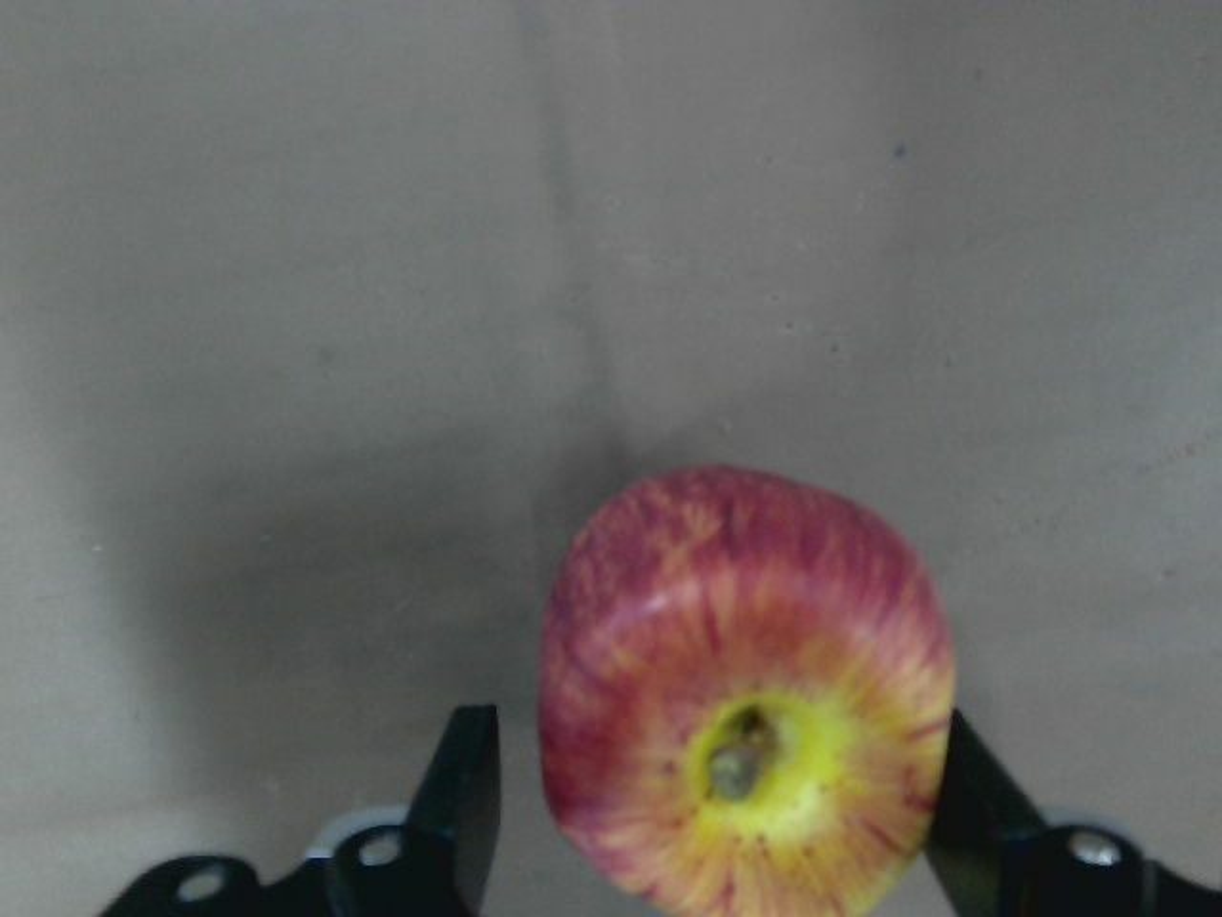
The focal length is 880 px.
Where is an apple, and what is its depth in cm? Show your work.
Position in the image: (749, 660)
Edge pixels: (541, 691), (951, 691)
Apparent size = 951 − 541 = 410 px
True size ≈ 5.5 cm
Distance = focal length × true size / apparent size = 880 × 5.5 / 410 = 11.8 cm
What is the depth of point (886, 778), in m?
0.116
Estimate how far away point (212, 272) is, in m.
0.160
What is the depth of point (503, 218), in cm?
16.0
